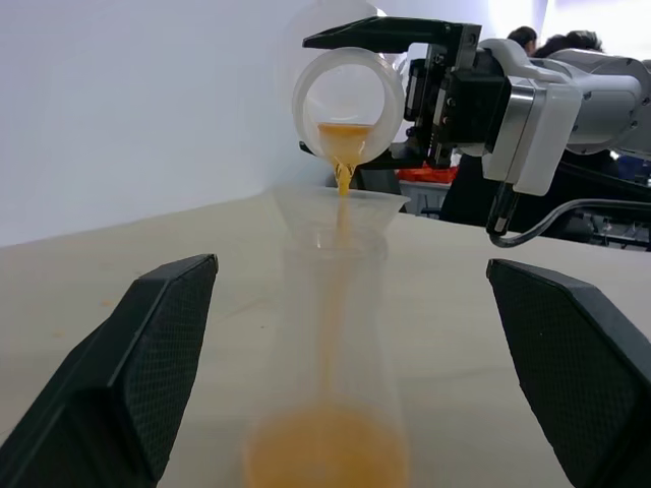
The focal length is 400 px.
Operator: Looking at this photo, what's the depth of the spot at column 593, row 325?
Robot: 6.5 centimeters
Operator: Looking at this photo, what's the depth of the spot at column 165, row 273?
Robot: 8.0 centimeters
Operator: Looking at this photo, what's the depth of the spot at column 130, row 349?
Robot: 6.0 centimeters
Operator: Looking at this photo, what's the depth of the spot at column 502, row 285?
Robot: 9.6 centimeters
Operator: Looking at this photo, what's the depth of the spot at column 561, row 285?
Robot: 7.4 centimeters
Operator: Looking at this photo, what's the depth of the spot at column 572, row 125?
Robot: 18.7 centimeters
